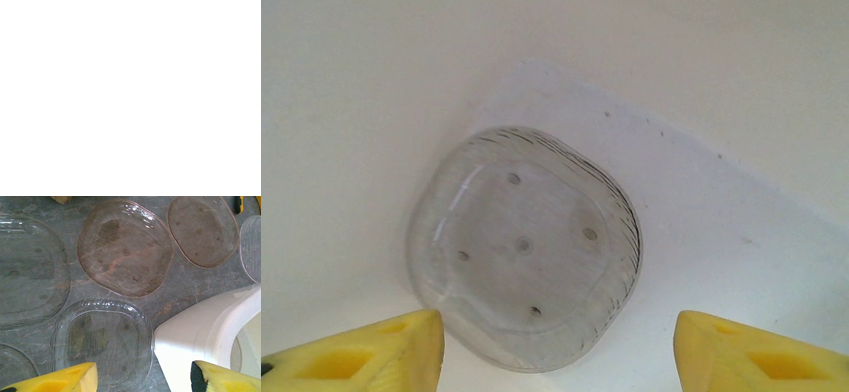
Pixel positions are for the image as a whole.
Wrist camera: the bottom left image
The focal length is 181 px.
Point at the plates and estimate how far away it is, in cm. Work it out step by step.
Location: (125, 245)
Opposite edges: (83, 225), (168, 269)
Size in the image = √((168 - 83)² + (269 - 225)²) = 96 px
Physical size ≈ 15.2 cm
Distance from the camera = focal length · physical size / size in the image = 181 · 15.2 / 96 = 28.7 cm
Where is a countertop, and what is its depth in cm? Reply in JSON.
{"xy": [180, 291], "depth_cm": 31.7}
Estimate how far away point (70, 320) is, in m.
0.26
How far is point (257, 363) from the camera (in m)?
0.35
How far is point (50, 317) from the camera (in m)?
0.25
